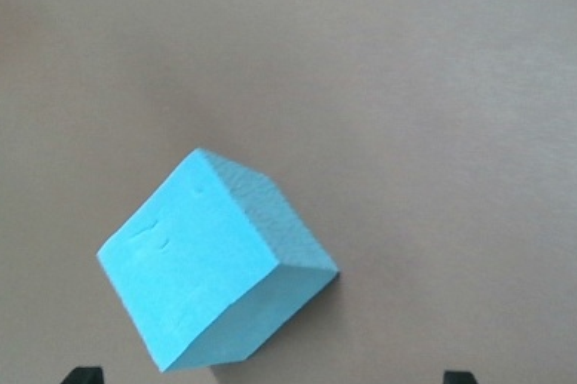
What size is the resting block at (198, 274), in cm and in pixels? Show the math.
Actual size ≈ 8.5 cm
Opposite edges: (138, 330), (283, 196)
Size in the image = √((283 - 138)² + (330 - 196)²) = 197 px
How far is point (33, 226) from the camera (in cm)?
33.5
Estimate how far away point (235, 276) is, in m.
0.209
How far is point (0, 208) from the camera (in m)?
0.348
